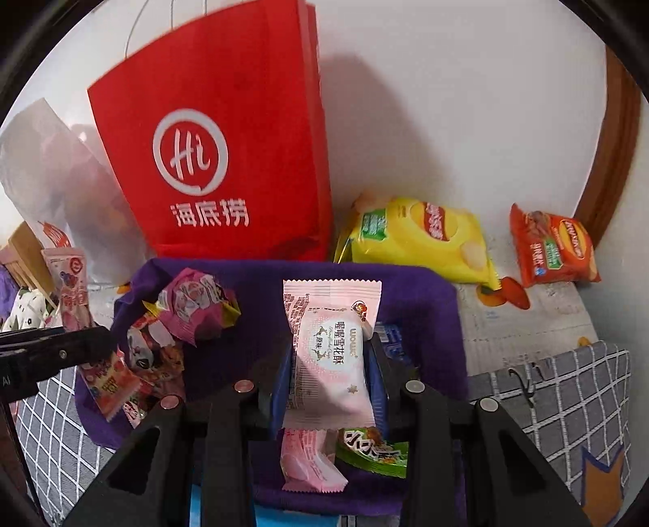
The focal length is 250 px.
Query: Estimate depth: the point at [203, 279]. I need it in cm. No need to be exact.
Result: Approximately 19 cm.
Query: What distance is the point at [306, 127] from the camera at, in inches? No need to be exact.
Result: Approximately 6 in.
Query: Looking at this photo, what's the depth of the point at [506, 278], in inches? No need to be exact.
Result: Approximately 10 in.
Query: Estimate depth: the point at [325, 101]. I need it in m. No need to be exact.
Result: Approximately 0.24 m.
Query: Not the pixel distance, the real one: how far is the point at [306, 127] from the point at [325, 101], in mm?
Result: Approximately 130 mm.
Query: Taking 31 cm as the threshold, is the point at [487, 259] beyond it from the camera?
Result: No.
